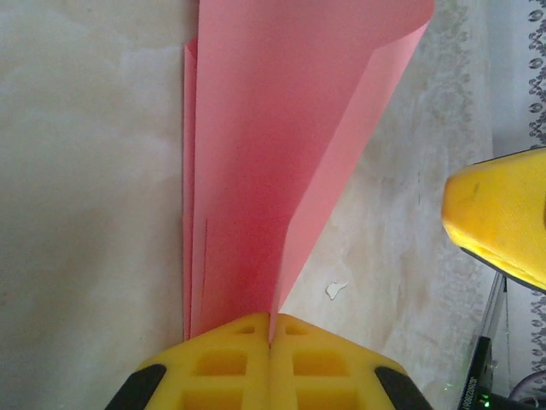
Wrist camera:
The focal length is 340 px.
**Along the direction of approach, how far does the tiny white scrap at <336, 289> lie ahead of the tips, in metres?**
~0.040 metres.

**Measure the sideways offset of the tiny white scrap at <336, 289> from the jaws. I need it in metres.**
Right by 0.027 metres.

